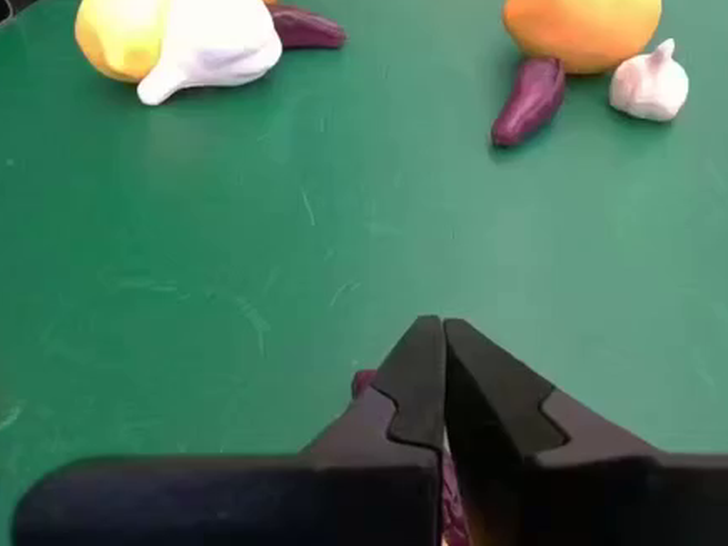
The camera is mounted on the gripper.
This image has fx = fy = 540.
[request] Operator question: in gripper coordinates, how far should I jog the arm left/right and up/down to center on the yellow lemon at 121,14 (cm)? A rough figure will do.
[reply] You'd move 14 cm left and 7 cm up.
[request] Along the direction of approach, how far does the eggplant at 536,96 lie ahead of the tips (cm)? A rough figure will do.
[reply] It's 16 cm.
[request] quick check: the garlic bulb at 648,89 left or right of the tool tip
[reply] My answer: right.
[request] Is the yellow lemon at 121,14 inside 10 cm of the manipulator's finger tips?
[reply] no
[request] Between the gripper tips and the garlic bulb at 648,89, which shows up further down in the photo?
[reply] The gripper tips are further down in the photo.
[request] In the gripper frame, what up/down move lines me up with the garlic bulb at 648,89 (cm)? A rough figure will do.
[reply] Move 4 cm up.
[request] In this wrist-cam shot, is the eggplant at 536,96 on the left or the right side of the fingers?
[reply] Should be right.
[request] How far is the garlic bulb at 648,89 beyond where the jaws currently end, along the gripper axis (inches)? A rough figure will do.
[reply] 7 in more.
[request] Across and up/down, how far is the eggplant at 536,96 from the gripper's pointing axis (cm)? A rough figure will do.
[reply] It's 6 cm right and 3 cm up in the gripper's frame.
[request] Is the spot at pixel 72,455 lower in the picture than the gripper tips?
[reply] Yes.
